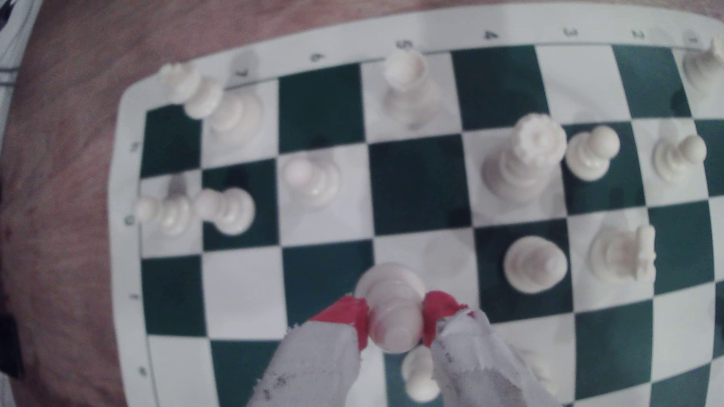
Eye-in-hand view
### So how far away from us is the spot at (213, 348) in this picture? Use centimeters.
18.0 cm from the camera.

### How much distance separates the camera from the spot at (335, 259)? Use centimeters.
Close to 17.7 cm.

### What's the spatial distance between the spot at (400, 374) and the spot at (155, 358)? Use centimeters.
Approximately 11.4 cm.

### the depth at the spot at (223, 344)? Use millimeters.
Somewhere near 180 mm.

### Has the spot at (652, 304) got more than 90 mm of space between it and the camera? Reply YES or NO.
YES.

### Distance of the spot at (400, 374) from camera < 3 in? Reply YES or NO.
NO.

